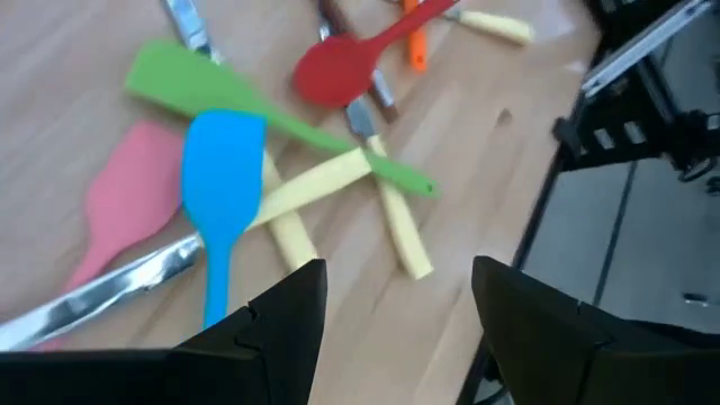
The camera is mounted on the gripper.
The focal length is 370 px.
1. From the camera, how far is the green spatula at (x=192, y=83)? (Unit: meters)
Roughly 0.193m.
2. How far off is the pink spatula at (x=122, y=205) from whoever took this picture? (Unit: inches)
Roughly 7.0in.
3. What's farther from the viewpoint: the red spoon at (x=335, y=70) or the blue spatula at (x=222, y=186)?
The red spoon.
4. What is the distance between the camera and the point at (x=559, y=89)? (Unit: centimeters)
Roughly 42.8cm.
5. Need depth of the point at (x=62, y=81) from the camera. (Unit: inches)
Roughly 6.9in.
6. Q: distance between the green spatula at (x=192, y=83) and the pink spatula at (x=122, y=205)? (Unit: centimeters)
Roughly 7.2cm.
